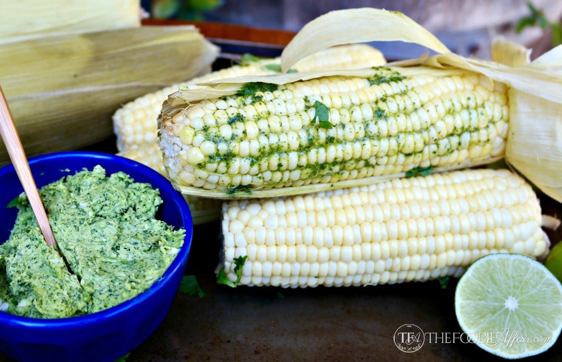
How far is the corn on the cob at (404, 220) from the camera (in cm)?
32.8
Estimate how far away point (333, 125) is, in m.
0.315
